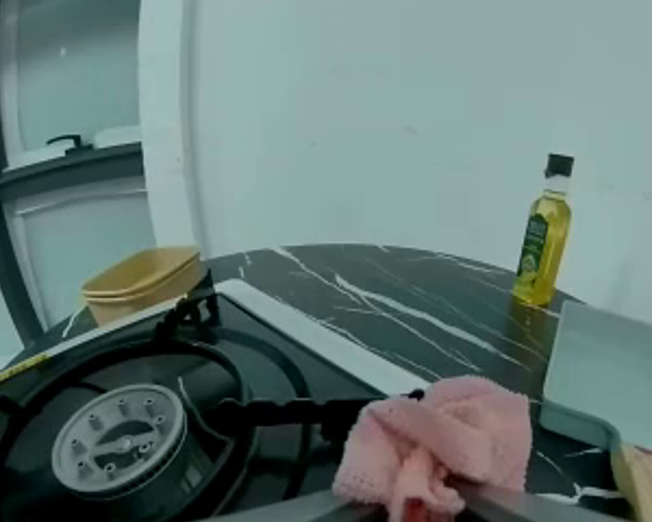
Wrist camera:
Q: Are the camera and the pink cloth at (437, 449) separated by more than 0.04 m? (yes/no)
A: yes
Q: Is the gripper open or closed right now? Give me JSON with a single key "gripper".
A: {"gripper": "closed"}
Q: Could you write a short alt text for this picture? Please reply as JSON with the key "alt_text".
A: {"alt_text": "A gas stove on a dark marbled surface, with a pink cloth in front, a bottle of yellow liquid and tan containers near a pale wall."}
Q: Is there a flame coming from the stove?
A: No, there's no flame.
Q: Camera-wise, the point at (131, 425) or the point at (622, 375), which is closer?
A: I'd say the point at (131, 425).
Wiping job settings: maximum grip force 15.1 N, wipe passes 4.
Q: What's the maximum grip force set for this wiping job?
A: 15.1 N
